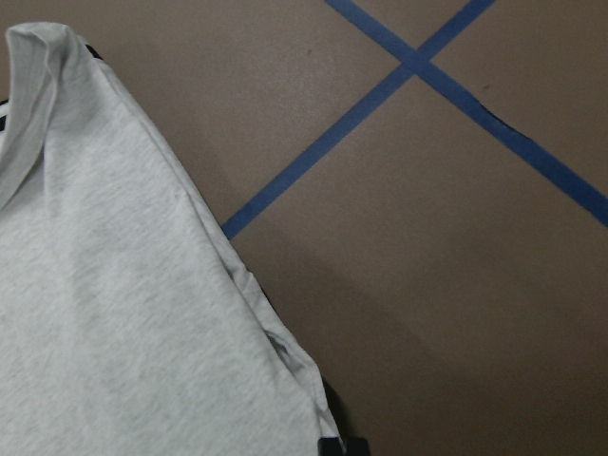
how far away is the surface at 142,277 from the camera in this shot 0.234 meters
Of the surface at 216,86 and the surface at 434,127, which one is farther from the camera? The surface at 216,86
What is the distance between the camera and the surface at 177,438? 0.206 meters
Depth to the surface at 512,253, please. 0.197 meters
